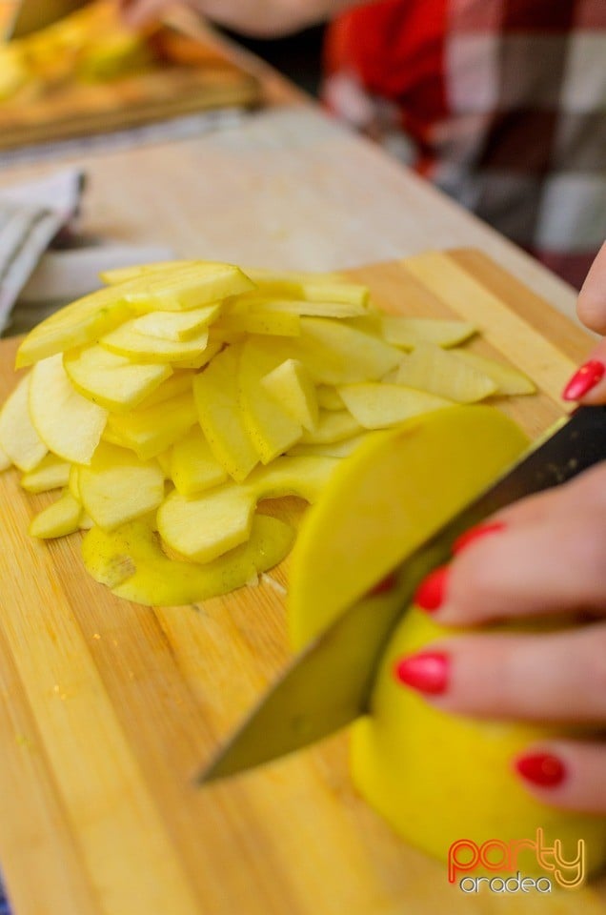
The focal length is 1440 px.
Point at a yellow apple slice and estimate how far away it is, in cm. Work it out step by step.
Pixel: (391, 505)
Edge pixels: (288, 602), (495, 408)
Size in pixels = sqrt((495 - 288)^2 + (602 - 408)^2) = 284 px
Physical size: about 6.3 cm
Depth = focal length * physical size / size in pixels = 1440 * 6.3 / 284 = 31.9 cm
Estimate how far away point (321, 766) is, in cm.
33.8
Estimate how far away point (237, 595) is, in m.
0.39
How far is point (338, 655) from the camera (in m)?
0.31
